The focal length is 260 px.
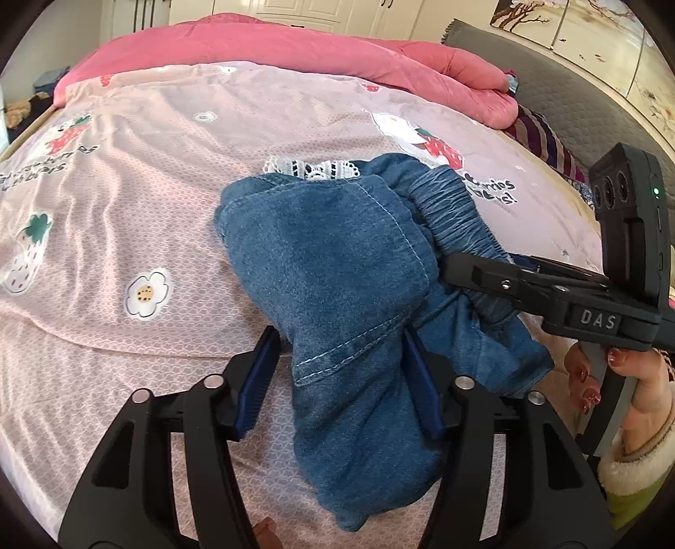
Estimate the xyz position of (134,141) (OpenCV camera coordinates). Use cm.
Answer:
(-22.7, -14.3, 19.7)

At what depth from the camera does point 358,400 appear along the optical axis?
8.1cm

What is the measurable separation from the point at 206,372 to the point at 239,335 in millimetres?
27

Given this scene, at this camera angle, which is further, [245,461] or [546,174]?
[546,174]

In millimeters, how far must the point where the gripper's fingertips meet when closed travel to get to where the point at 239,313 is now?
56

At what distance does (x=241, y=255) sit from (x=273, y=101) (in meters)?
0.322

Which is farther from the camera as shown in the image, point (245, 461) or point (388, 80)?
point (388, 80)

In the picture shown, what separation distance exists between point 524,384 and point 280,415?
14.3 centimetres

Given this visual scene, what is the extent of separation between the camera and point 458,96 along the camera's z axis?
0.616 meters

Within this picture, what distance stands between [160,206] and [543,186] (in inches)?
26.23

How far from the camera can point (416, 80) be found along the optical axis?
1.743 feet

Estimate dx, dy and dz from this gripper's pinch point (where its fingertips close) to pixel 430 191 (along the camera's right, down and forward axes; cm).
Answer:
(5.2, -7.9, 0.6)

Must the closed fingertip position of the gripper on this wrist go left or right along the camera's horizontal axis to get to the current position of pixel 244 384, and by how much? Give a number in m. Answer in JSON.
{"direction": "left", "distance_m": 0.030}

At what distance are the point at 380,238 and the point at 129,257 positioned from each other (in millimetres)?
158

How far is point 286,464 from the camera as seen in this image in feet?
0.303

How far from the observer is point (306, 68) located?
446 mm

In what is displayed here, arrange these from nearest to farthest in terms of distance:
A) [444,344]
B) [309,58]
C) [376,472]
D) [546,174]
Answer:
[376,472] < [444,344] < [309,58] < [546,174]

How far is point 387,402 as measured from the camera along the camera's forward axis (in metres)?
0.085

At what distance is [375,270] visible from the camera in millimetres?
102

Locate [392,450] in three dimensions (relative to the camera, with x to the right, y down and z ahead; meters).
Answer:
(0.019, 0.061, 0.072)

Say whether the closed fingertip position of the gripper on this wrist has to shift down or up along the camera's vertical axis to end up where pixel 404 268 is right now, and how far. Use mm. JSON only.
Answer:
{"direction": "up", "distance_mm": 36}

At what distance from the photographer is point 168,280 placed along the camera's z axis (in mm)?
133

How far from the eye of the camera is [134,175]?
0.551 ft

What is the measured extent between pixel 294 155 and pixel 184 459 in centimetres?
25.6

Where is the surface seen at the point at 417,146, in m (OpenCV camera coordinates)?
(0.111, -0.173, 0.323)

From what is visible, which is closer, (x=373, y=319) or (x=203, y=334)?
(x=373, y=319)

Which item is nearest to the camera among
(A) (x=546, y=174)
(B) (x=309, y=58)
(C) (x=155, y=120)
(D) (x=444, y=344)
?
(D) (x=444, y=344)
